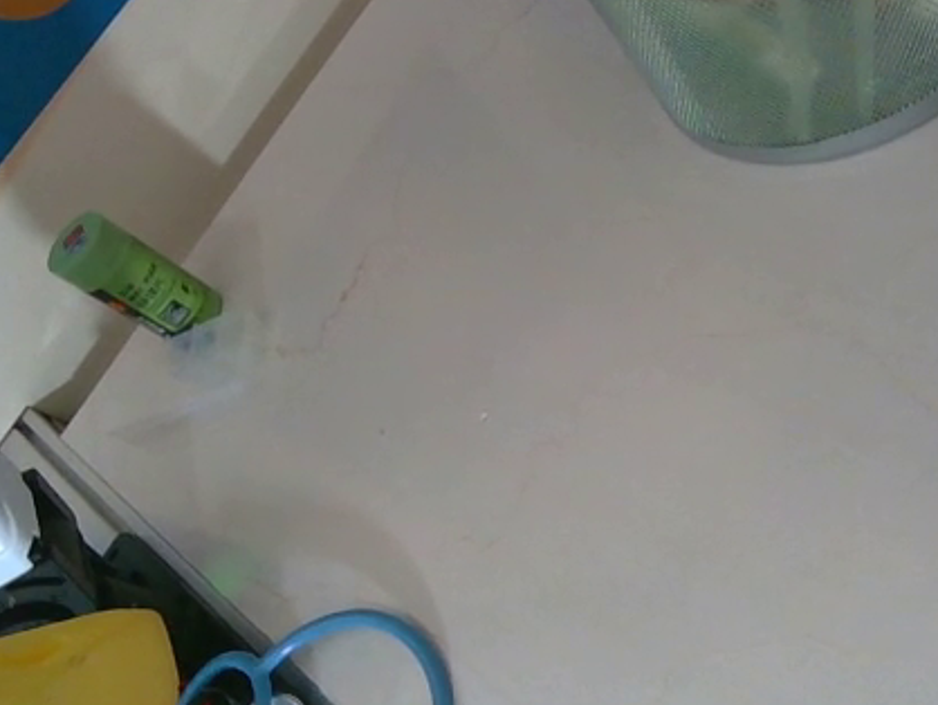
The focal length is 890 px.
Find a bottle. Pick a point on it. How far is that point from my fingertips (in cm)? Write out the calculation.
Where the fingertips would meet: at (578, 659), depth ≈ 9.4 cm
Bottle: at (108, 263), depth ≈ 57.6 cm
Forward = object depth - fingertip depth = 57.6 - 9.4 = 48.2 cm
Right of the fingertips ≈ -30.2 cm
Down from the fingertips ≈ -8.6 cm
Distance = sqrt(forward^2 + right^2 + down^2) = sqrt(48.2^2 + (-30.2)^2 + (-8.6)^2) = 57.5 cm
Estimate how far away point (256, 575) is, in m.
0.509
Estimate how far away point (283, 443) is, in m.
0.550
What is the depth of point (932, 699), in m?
0.321
